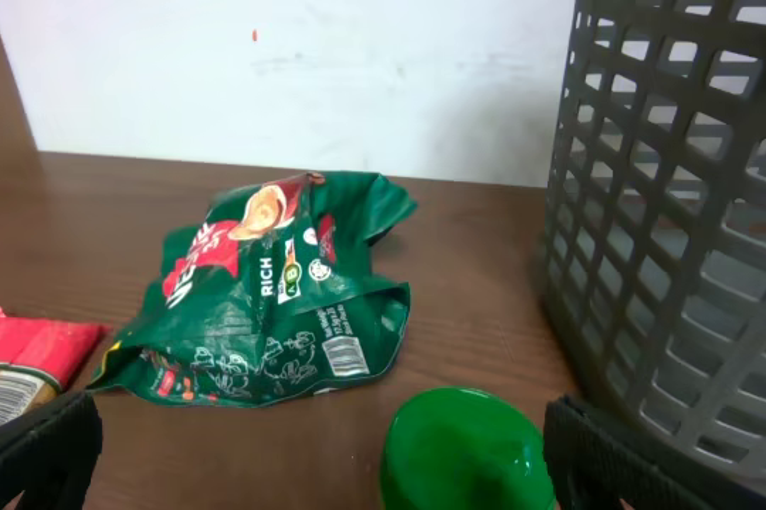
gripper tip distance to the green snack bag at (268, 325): 18.0 cm
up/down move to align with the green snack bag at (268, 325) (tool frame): down 8.4 cm
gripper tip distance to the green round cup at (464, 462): 11.3 cm
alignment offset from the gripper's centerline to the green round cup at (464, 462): right 5.7 cm / down 8.0 cm
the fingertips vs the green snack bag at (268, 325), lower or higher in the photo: lower
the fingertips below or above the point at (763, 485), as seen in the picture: above
